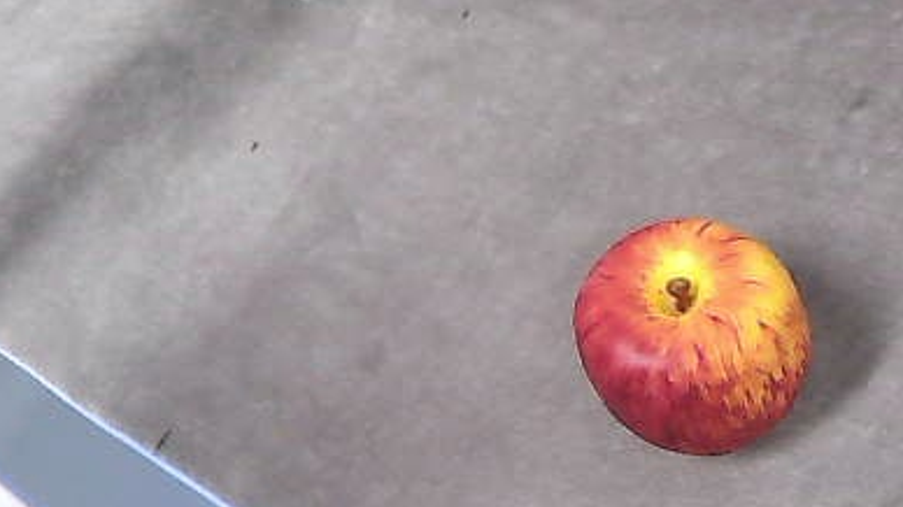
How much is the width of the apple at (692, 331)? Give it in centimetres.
6.6
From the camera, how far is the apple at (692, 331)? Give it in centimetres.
31.0
